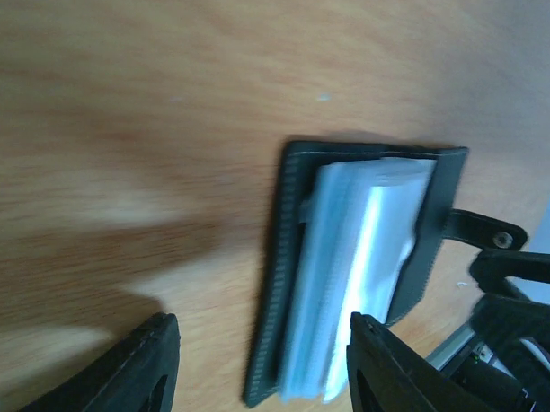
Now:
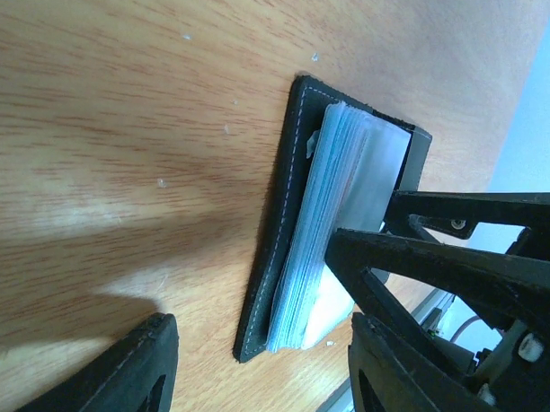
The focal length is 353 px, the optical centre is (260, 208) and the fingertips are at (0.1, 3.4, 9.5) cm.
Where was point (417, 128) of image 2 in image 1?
[445, 151]
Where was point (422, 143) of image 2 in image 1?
[454, 160]
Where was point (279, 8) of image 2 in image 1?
[279, 57]
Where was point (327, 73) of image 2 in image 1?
[337, 110]
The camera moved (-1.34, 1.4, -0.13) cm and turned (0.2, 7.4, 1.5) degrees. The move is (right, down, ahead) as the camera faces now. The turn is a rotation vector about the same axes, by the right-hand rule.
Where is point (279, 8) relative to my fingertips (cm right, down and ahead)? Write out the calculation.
Match in image 1: (279, 57)
Lens distortion: small
With the camera's turn undone = (279, 57) rotated by (-0.2, -7.4, -1.5) degrees = (229, 58)
Parallax in x = 229 − 279 = -50 px
Pixels from centre = 229 − 260 = -31 px
Depth = (focal length × move right − pixels from centre × move ahead) / parallax = (353 × (-1.34) − (-31) × (-0.13)) / (-50) = (-473.02 − 4.03) / (-50) = -477.05 / (-50) = 9.5 cm
Right of the camera = (x − centre x) × depth / focal length = (279 − 260) × 9.5 / 353 = 0.5 cm
Down from the camera = (y − centre y) × depth / focal length = (8 − 208) × 9.5 / 353 = -5.4 cm
From the fingertips = (right, down, depth) − fingertips = (0.5, -5.4, 9.5) − (0.1, 3.4, 9.5) = (0.4, -8.8, 0.0) cm
Between the fingers? no
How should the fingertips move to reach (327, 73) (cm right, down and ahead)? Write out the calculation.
Match in image 1: (337, 110)
Lens distortion: small
With the camera's turn undone = (337, 110) rotated by (-0.2, -7.4, -1.5) degrees = (288, 112)
Parallax in x = 288 − 327 = -39 px
Pixels from centre = 288 − 260 = 28 px
Depth = (focal length × move right − pixels from centre × move ahead) / parallax = (353 × (-1.34) − 28 × (-0.13)) / (-39) = (-473.02 − (-3.64)) / (-39) = -469.38 / (-39) = 12.0 cm
Right of the camera = (x − centre x) × depth / focal length = (327 − 260) × 12.0 / 353 = 2.3 cm
Down from the camera = (y − centre y) × depth / focal length = (73 − 208) × 12.0 / 353 = -4.6 cm
From the fingertips = (right, down, depth) − fingertips = (2.3, -4.6, 12.0) − (0.1, 3.4, 9.5) = (2.2, -8.0, 2.5) cm
Between the fingers? no
